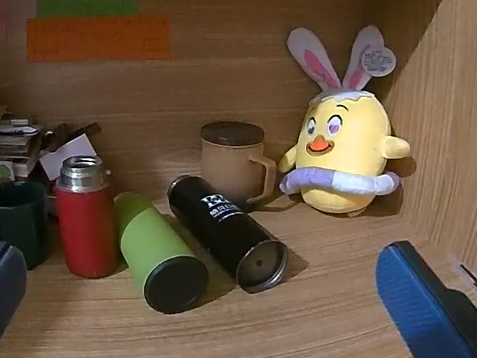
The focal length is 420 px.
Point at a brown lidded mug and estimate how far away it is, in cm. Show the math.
Position in the image: (235, 160)
Edges: (200, 163), (272, 162)
Size in the image = sqrt((272 - 200)^2 + (163 - 162)^2) = 72 px
Actual size: about 10.2 cm
Depth = focal length * actual size / size in the image = 420 * 10.2 / 72 = 59.5 cm
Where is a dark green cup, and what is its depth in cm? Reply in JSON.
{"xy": [16, 221], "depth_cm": 40.5}
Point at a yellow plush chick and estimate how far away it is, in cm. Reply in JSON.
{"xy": [346, 154], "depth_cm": 53.7}
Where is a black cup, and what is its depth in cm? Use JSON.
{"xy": [227, 233], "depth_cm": 43.6}
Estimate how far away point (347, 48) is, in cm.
65.7
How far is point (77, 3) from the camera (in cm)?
55.7
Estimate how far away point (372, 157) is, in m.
0.532
